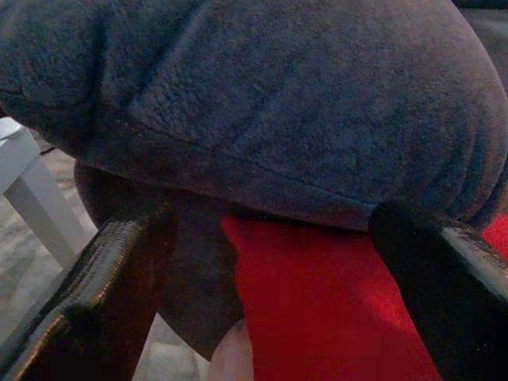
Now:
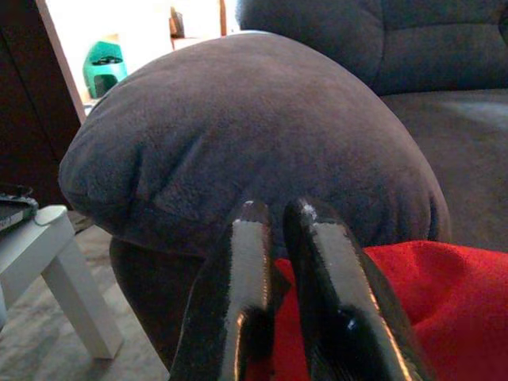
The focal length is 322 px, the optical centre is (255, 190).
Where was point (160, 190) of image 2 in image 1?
[139, 91]
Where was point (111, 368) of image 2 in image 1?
hidden
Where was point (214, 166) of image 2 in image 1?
[224, 57]
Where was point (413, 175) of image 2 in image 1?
[500, 95]
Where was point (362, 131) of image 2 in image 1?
[443, 22]
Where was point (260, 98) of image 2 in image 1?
out of view
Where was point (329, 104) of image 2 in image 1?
out of view
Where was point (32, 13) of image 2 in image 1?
out of view
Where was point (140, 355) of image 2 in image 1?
hidden
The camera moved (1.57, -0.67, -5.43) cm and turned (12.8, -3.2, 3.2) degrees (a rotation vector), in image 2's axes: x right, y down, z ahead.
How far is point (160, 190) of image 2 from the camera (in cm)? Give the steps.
In image 1: (139, 91)
Lens distortion: small
With the camera's turn undone = (139, 91) rotated by (-12.8, 3.2, -3.2) degrees = (160, 173)
Shift in y = 173 - 190 = -17 px
Pixels from centre = 173 - 190 = -17 px
Depth = (focal length · move down - pixels from centre · move ahead) / shift = (322 · (-0.67) - (-17) · (-5.43)) / (-17) = (-215.74 - 92.31) / (-17) = -308.05 / (-17) = 18.1 cm
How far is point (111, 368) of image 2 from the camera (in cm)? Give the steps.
In image 1: hidden, so can't triangulate
Depth by eye ≈ 65.6 cm
